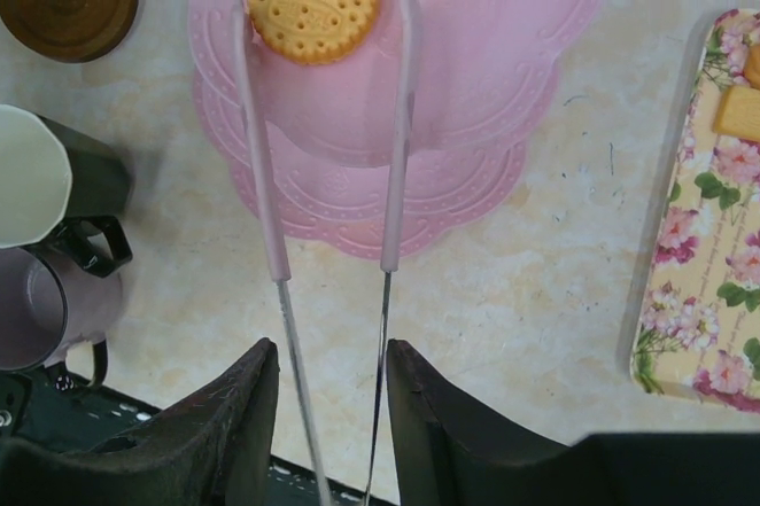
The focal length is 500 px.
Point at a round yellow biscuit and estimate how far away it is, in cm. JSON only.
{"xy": [312, 29], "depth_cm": 17.6}
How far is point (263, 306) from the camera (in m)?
0.407
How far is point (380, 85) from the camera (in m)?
0.184
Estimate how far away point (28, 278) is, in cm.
39.4
